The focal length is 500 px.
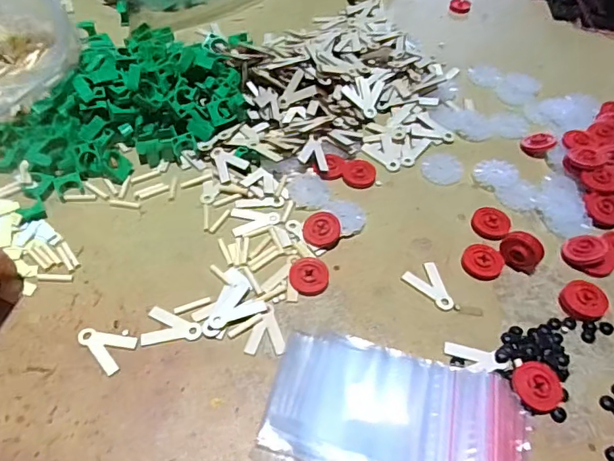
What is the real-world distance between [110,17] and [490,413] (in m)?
0.647

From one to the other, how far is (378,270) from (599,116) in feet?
1.033

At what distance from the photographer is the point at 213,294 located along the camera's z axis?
396mm

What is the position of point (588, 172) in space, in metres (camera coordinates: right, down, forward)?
(0.257, -0.053, 0.472)

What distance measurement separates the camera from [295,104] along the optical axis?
53.7 centimetres

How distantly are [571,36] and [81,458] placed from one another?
715 millimetres

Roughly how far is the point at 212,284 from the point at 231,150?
153 mm

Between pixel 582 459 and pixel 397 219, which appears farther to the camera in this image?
pixel 397 219

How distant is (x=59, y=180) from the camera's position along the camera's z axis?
0.456 metres

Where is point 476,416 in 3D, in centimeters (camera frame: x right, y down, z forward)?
(11.2, 12.3, 33.6)

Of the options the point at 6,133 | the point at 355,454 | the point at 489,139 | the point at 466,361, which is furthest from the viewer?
the point at 489,139

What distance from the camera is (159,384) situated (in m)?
0.350

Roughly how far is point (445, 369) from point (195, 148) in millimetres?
304

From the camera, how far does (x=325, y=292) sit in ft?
1.330

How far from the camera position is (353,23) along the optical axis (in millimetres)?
649

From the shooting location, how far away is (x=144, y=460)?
1.040ft

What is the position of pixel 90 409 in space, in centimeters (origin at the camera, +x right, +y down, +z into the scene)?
(-15.1, 12.5, 33.7)

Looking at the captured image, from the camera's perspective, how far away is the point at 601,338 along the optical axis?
39.2cm

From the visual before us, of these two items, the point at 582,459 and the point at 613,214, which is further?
the point at 613,214

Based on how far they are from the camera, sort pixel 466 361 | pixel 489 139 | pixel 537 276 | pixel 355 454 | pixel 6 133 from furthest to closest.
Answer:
pixel 489 139, pixel 6 133, pixel 537 276, pixel 466 361, pixel 355 454

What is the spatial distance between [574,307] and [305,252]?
213mm

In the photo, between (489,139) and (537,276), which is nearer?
(537,276)

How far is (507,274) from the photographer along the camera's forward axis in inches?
16.78
